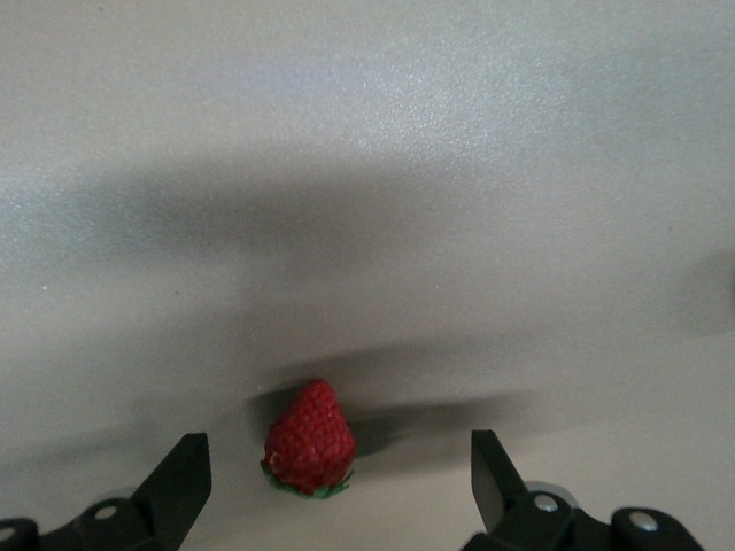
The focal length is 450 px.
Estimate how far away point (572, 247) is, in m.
0.148
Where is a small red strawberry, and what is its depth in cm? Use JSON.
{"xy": [310, 442], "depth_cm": 14.5}
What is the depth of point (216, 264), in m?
0.145
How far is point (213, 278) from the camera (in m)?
0.146
